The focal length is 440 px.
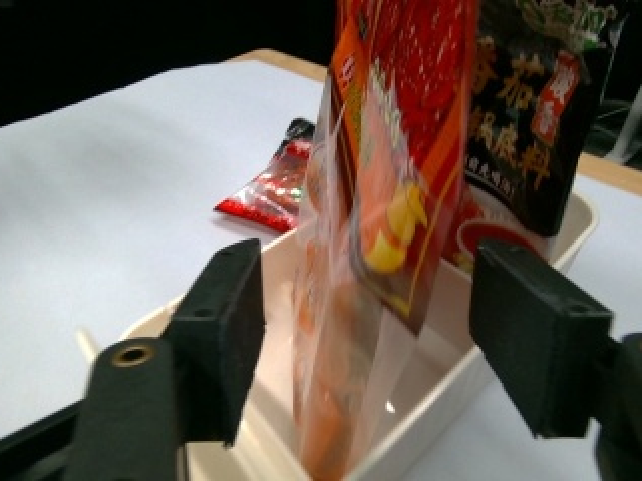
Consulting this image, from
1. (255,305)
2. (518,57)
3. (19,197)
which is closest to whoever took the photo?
(255,305)

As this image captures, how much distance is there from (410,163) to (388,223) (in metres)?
0.014

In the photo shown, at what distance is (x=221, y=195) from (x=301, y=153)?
3.39 inches

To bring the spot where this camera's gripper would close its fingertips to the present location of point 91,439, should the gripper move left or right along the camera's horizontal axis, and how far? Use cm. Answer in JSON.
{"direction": "left", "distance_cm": 3.8}

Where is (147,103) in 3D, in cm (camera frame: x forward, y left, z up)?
(56.7, 22.4, 17.8)

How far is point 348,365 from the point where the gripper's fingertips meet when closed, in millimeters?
34

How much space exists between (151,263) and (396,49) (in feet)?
0.967

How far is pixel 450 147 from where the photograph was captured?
7.7cm

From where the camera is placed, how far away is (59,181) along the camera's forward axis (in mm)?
438

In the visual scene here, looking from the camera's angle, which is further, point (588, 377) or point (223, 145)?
point (223, 145)

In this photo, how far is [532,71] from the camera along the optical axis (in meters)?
0.173

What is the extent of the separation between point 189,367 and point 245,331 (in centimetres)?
1.5

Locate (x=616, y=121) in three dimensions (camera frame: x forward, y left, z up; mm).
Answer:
(1745, -1211, 489)

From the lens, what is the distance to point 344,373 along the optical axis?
131 millimetres

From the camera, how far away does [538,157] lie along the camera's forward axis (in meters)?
0.176

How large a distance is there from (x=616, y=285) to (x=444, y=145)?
0.952 feet

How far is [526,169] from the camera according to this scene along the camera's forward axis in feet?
0.605

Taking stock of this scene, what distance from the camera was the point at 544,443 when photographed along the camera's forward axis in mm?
221

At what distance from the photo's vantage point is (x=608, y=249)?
0.323 m

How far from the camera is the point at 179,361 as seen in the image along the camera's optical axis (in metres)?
0.070

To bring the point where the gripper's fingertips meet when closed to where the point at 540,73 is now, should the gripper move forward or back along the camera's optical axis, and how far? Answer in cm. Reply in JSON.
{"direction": "forward", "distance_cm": 5.7}

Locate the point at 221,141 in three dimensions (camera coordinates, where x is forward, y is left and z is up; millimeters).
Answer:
(484, 109, 110)

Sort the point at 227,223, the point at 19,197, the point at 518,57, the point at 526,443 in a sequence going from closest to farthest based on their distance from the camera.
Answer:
the point at 518,57 < the point at 526,443 < the point at 227,223 < the point at 19,197

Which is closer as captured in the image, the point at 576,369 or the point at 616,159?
the point at 576,369

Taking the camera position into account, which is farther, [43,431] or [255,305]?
[255,305]

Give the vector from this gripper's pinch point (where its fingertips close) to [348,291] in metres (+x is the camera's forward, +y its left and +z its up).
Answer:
(0.006, 0.004, -0.007)

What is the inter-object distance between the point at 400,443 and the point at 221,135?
41.5cm
